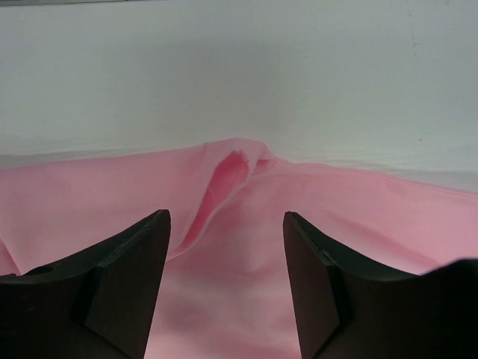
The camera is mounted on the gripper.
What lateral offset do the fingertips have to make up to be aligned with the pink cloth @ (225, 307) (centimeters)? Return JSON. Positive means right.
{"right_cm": -0.1}
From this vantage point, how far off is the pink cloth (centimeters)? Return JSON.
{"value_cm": 18.2}
